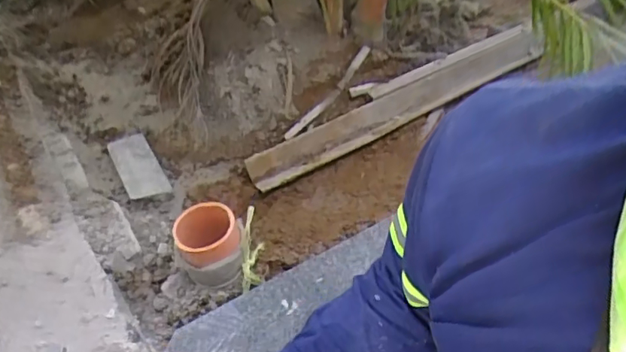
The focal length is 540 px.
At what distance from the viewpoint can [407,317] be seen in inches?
18.91

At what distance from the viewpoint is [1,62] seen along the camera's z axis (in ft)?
3.76

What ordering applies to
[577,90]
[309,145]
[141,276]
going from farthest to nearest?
[309,145] > [141,276] > [577,90]

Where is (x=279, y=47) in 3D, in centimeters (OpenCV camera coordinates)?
(-6.6, -25.6, 106.3)

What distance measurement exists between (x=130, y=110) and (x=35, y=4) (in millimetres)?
564

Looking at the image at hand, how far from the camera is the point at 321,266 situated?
0.69 metres

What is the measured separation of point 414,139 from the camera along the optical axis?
3.322 feet

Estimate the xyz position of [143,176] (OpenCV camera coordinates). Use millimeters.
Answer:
(-292, 1, 923)

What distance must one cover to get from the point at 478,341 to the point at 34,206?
2.492 feet

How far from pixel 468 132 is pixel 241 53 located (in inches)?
33.89

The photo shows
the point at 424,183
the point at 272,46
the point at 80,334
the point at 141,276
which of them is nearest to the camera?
the point at 424,183

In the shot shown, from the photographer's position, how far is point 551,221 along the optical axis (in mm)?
243

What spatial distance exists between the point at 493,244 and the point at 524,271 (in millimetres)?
21

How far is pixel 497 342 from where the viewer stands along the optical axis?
26.4 cm

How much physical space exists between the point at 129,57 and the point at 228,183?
55.2cm

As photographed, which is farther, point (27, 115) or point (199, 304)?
point (27, 115)

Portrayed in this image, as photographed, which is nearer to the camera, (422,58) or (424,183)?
(424,183)

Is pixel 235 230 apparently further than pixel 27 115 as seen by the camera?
No

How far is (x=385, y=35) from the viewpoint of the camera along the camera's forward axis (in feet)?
3.75

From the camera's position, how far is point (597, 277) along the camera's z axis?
0.736 ft

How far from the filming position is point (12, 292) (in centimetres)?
72.5

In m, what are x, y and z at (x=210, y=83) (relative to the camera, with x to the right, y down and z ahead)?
(-0.218, -0.195, 1.136)

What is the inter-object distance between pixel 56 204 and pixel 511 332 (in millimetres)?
762
